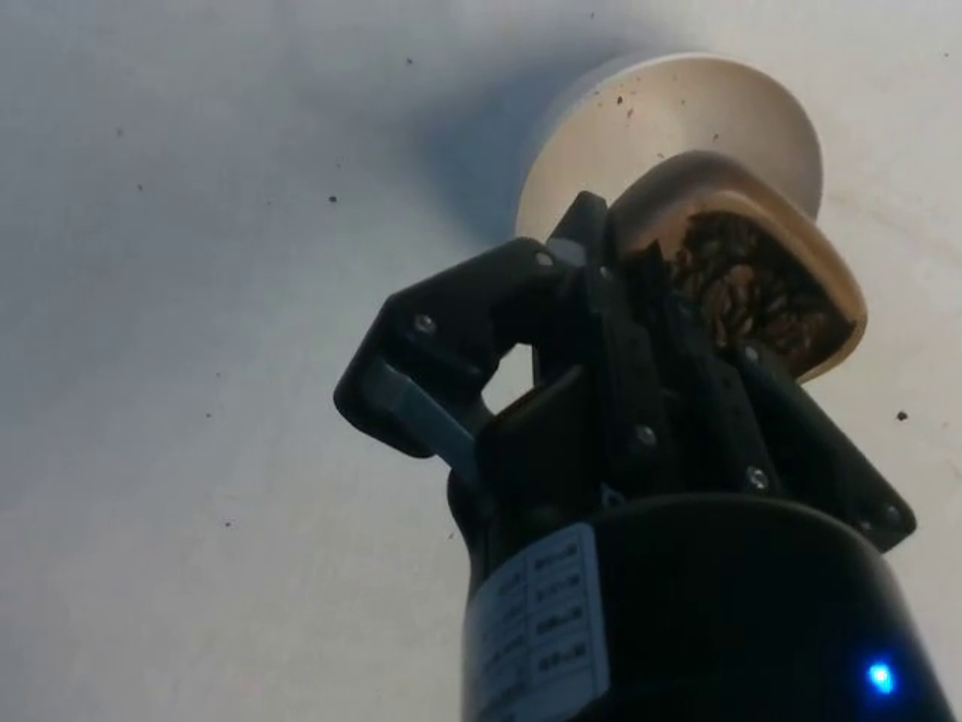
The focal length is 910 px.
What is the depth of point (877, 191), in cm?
40.6
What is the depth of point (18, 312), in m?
0.379
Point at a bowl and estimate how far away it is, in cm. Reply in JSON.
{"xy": [636, 113], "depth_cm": 36.8}
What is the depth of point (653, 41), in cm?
35.4
